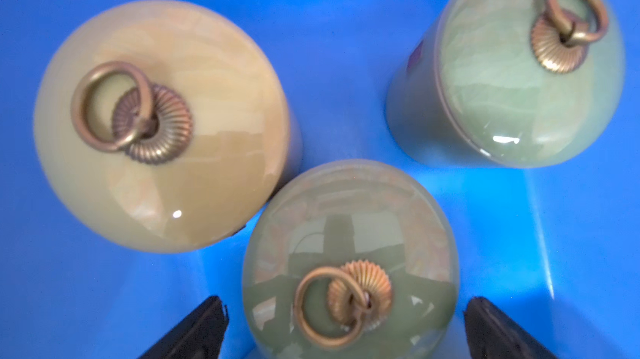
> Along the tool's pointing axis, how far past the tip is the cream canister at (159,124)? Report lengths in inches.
0.4 in
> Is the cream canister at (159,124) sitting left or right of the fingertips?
left
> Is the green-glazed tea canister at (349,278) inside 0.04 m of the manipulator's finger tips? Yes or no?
yes
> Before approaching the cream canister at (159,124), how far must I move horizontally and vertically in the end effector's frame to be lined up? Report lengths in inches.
left 2.2 in / up 2.5 in
